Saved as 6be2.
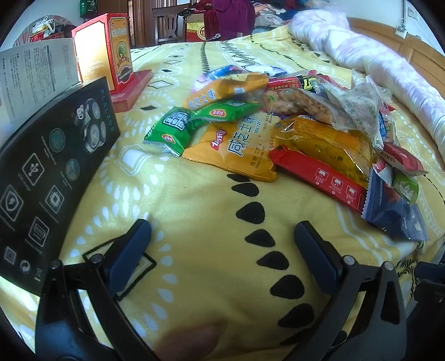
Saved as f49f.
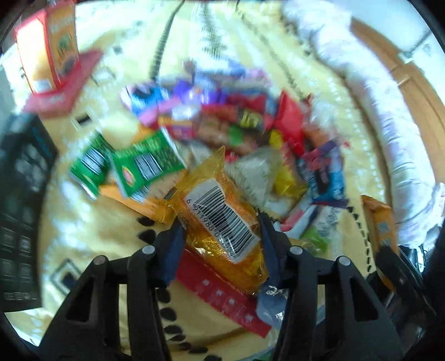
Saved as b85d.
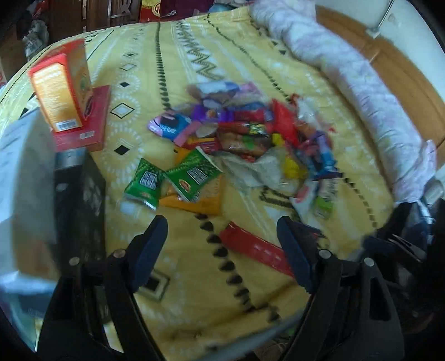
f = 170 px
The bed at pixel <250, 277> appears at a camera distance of 16.7 cm.
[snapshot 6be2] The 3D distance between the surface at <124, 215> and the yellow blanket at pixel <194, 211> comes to 4.7 cm.
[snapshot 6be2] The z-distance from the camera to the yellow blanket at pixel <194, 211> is 9.9 cm.
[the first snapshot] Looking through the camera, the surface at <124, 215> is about 9.5 cm away.
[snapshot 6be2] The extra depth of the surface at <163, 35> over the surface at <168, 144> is 113.3 cm.
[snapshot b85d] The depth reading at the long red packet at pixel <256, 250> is 18.1 cm.
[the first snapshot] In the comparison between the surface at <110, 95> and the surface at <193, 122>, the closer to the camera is the surface at <193, 122>.
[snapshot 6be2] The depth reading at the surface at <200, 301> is 6.2 cm.
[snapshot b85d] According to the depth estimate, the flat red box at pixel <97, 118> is 22.1 cm from the camera.
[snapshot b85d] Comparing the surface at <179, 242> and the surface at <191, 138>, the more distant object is the surface at <191, 138>.
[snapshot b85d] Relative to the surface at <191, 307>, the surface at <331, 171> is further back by 7.8 cm.
